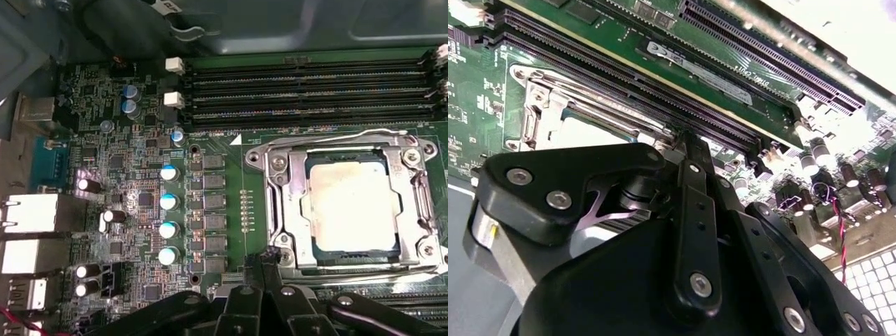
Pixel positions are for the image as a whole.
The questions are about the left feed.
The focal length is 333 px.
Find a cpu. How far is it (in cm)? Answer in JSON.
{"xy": [351, 204], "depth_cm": 16.6}
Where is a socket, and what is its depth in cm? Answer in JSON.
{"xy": [287, 210], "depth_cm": 16.8}
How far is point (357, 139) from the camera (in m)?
0.18
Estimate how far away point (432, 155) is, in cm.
17.9
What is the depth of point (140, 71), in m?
0.20
